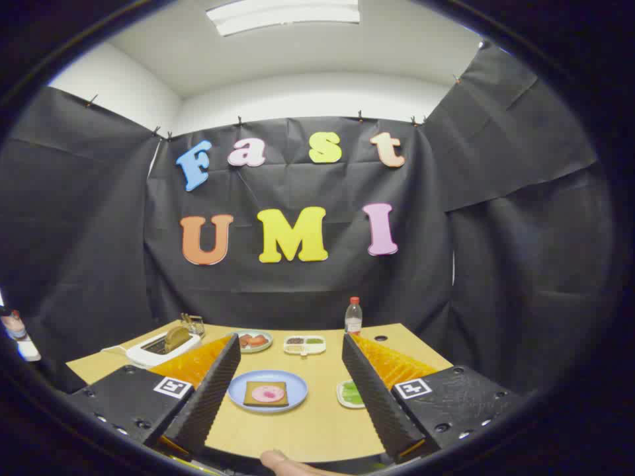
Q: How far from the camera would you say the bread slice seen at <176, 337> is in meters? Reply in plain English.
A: 0.356 meters or so.
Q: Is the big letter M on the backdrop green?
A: No, it's yellow.
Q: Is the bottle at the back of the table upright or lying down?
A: Upright.
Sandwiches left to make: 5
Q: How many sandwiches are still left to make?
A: 5 sandwiches
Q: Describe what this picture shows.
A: A two-jawed gripper faces a wooden table set with food on plates and a toaster, in front of black curtains with colourful letters on them.
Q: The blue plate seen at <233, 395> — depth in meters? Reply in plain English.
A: Depth: 0.335 meters.
